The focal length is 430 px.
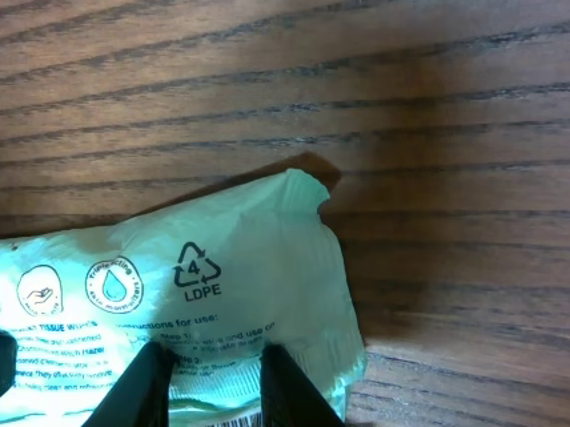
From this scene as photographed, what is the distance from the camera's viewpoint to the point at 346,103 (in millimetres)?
89

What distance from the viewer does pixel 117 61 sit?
9.4cm

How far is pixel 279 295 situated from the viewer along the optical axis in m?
0.090

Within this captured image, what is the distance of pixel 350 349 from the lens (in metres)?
0.101

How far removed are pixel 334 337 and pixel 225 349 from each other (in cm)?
2.5

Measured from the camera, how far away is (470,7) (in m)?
0.081

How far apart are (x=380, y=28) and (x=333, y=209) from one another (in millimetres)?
37

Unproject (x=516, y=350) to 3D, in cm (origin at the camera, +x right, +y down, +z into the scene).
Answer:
(4.8, 2.9, 9.8)

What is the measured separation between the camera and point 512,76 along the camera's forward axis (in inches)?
3.26

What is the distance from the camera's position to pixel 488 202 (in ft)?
0.295

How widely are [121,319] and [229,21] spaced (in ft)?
0.219

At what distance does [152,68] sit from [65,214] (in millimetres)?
46

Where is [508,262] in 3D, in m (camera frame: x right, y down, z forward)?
(0.044, 0.010, 0.093)

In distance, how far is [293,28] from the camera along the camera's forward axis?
8.6 cm

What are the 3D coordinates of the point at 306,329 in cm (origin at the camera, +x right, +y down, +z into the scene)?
(0.4, 2.5, 9.4)

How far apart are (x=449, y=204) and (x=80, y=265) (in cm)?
7.8

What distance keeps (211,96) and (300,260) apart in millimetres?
40

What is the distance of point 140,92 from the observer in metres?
0.096
